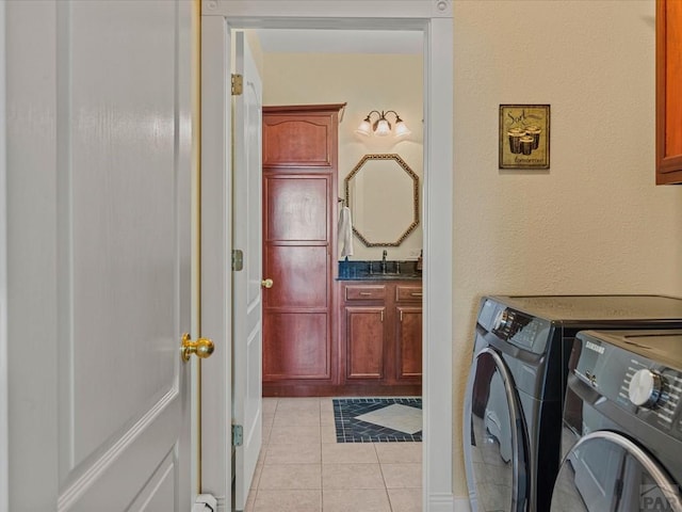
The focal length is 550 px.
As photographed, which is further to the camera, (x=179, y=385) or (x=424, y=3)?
(x=424, y=3)

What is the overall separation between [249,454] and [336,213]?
2.10 meters

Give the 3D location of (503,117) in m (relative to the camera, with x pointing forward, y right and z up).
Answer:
(2.15, 0.64, 0.54)

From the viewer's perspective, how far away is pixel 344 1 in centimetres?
208

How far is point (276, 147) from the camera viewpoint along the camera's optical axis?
4164 millimetres

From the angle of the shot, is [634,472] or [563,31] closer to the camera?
[634,472]

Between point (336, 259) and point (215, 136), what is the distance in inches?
87.4

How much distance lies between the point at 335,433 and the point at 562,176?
2124 mm

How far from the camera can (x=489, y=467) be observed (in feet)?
5.55

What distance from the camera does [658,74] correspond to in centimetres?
170

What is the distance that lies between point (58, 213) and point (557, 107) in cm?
200

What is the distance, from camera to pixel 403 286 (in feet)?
13.7

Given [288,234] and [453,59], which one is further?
[288,234]

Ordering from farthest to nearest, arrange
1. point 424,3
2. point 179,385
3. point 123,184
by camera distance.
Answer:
point 424,3, point 179,385, point 123,184

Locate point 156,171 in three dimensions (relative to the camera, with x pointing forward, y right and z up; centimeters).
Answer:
(100, -33, 15)

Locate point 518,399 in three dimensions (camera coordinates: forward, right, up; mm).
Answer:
(1489, 479, -387)

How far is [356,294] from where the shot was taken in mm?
4160

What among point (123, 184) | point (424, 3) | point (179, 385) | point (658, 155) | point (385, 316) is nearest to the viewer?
point (123, 184)

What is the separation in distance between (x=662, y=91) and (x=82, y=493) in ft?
6.00

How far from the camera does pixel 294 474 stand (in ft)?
9.24

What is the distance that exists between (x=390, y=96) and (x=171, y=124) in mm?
3910

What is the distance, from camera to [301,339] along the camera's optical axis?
13.7ft

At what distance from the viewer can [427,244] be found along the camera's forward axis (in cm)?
213
